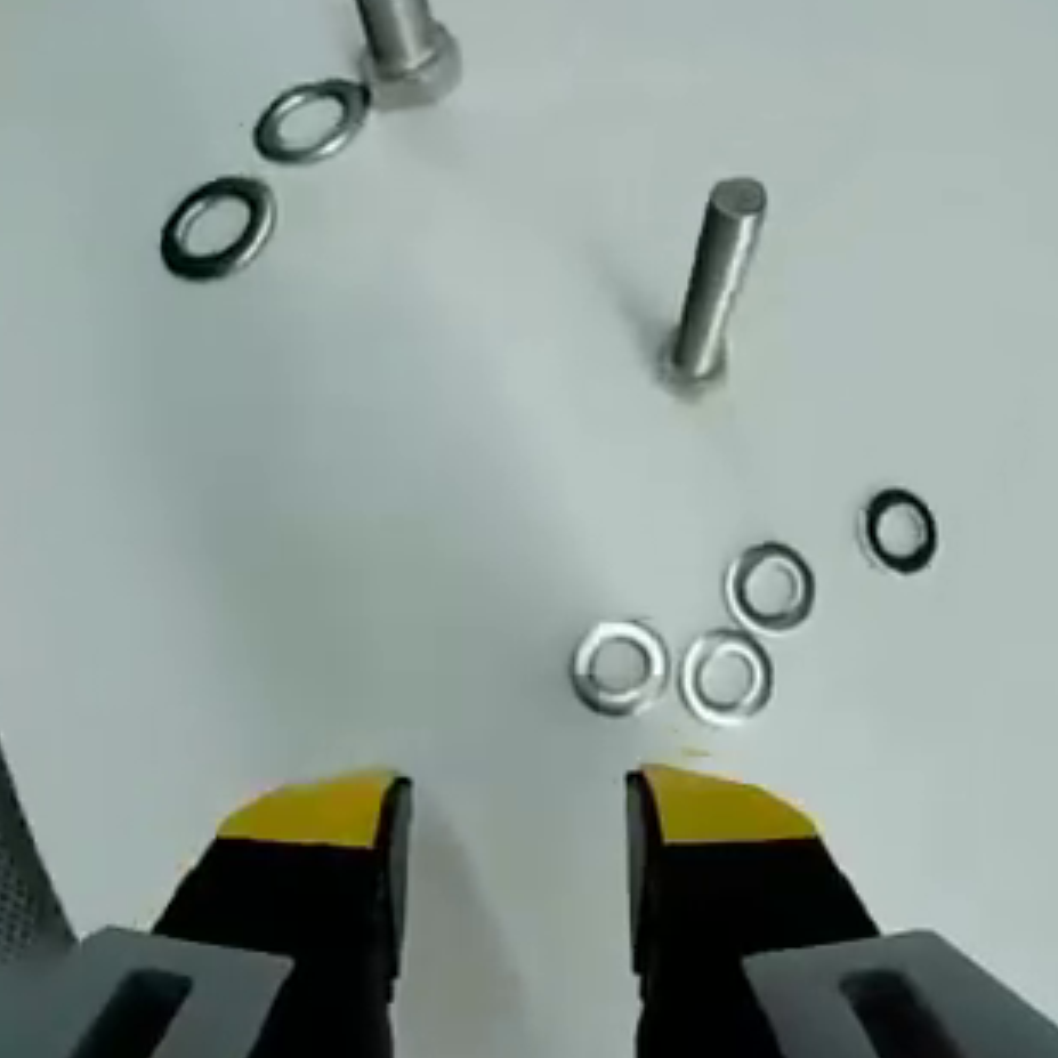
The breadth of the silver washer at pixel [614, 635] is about 0.8 inches.
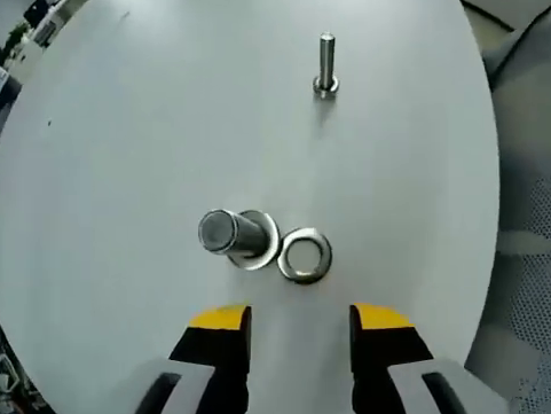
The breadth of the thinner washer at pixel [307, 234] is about 1.3 inches.
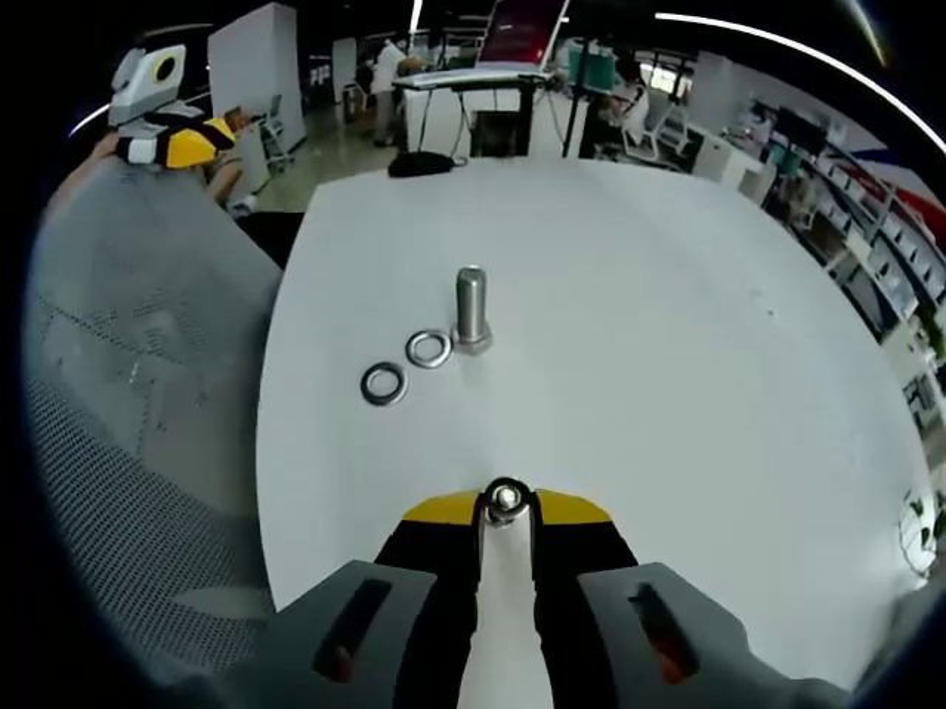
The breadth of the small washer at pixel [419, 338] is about 1.4 inches.
